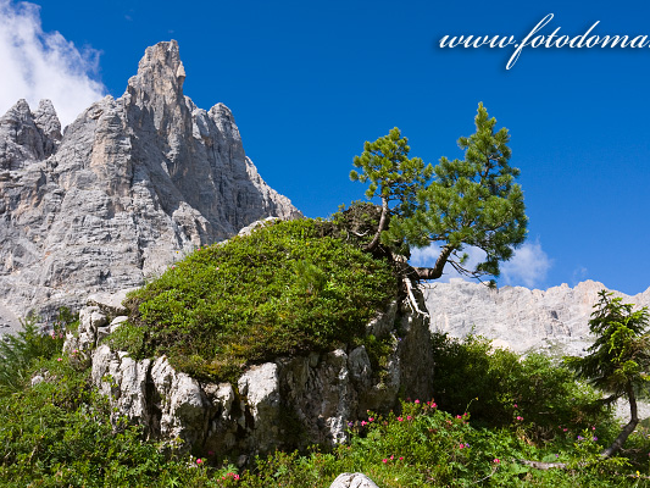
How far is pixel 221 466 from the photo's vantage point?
8.02 m

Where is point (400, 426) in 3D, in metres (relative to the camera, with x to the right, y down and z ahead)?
(1.42, 3.42, 8.63)

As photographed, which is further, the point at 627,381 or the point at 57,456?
the point at 627,381

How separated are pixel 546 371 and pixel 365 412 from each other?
633cm

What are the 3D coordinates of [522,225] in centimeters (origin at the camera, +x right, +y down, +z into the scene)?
(482, -46, 1118)

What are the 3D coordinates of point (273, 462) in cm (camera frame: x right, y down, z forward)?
(-86, 369, 781)

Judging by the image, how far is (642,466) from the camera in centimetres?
1002

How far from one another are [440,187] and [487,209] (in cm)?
139

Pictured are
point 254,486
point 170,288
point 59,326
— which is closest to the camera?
point 254,486

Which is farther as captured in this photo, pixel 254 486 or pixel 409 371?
pixel 409 371

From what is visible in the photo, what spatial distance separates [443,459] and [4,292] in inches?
3655

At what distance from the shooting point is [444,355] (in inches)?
552

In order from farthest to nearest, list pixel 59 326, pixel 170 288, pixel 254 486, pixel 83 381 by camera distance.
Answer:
pixel 59 326, pixel 170 288, pixel 83 381, pixel 254 486

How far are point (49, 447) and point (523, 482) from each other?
7972mm

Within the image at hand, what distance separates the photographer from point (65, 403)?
892 cm

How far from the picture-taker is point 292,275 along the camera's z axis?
1131 cm

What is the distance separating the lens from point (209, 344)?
9.20m

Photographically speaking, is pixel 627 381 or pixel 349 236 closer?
pixel 627 381

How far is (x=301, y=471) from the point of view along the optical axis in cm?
755

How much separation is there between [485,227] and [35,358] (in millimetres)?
12089

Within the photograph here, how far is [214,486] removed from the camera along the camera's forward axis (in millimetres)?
7199

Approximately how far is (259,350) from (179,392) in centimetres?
160

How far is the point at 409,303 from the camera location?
465 inches
